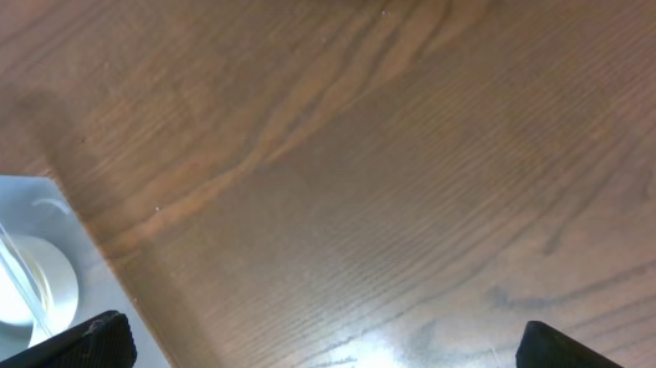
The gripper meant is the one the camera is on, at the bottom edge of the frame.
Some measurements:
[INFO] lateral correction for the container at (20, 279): left
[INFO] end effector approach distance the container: 0.163 m
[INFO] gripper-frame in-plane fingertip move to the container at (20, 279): left 0.214 m / down 0.097 m
